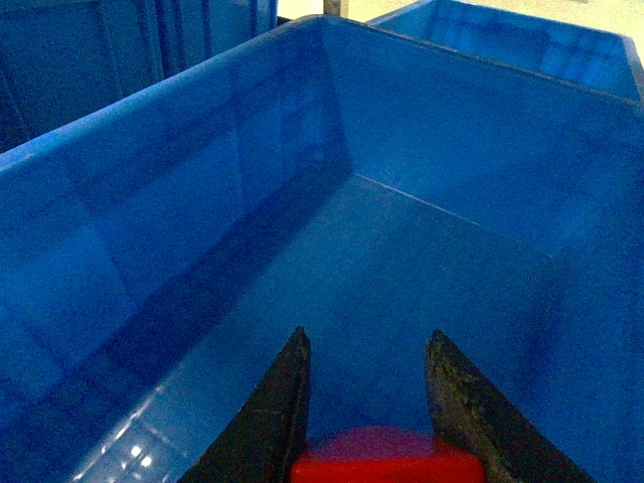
- What's the z-distance of the spot at pixel (366, 243) from the camera?
1: 11.0 centimeters
2: 21.0 centimeters
3: 40.3 centimeters
- 3
- Estimate the distance between the camera and the spot at pixel (216, 389).
1: 28.9 centimeters
2: 14.9 centimeters
3: 7.7 centimeters
4: 4.0 centimeters
- 1
- I'd like the distance from the camera to the spot at pixel (131, 200).
1: 49.6 centimeters
2: 26.3 centimeters
3: 93.4 centimeters
- 2
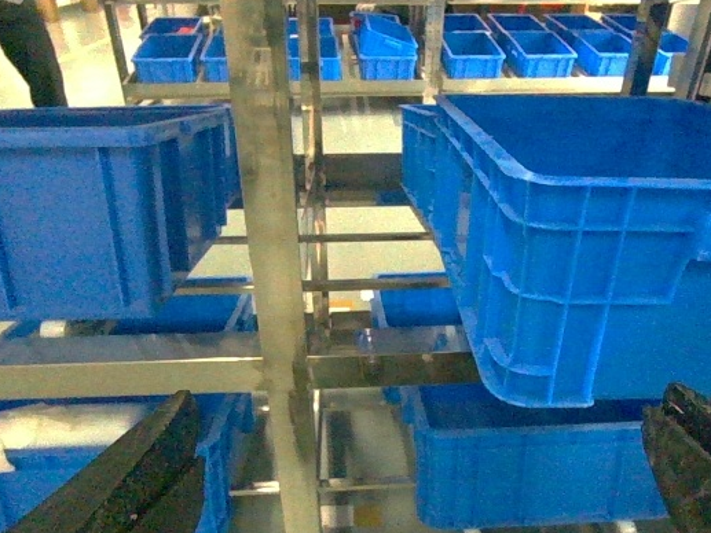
- What's the z-distance of the spot at pixel (582, 305) from the camera?
1: 68.3 centimeters
2: 34.2 centimeters
- 2
- Estimate the distance between the camera and the spot at pixel (435, 444).
1: 44.1 centimeters
2: 117.8 centimeters
3: 26.9 centimeters
4: 72.0 centimeters
- 4
- I'd like the distance from the camera to the spot at pixel (612, 374).
1: 143.3 centimeters
2: 36.7 centimeters
3: 57.8 centimeters
4: 91.0 centimeters
- 2
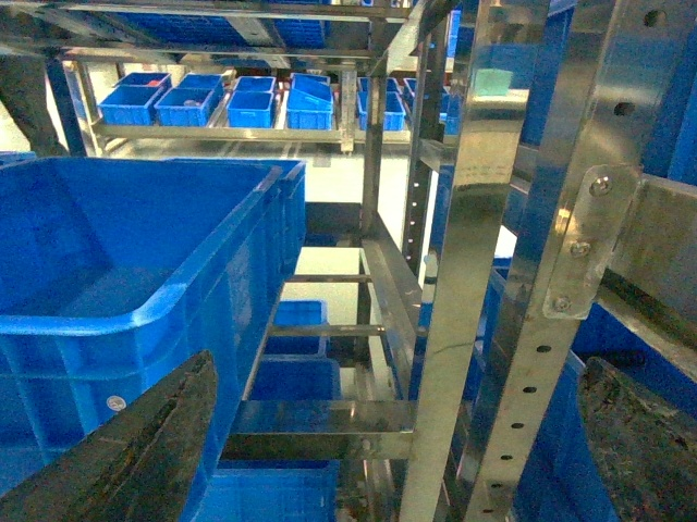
- What's the z-distance of the spot at pixel (375, 187) from the camera?
1: 100.7 centimeters
2: 148.4 centimeters
3: 218.7 centimeters
- 1
- Estimate the distance between the camera and the spot at pixel (468, 117).
1: 7.4 centimeters
2: 4.0 centimeters
3: 13.5 centimeters
4: 24.8 centimeters
- 4
- I'd like the distance from the camera to the spot at pixel (268, 39).
1: 43.6 centimeters
2: 94.8 centimeters
3: 139.9 centimeters
4: 64.3 centimeters
- 4
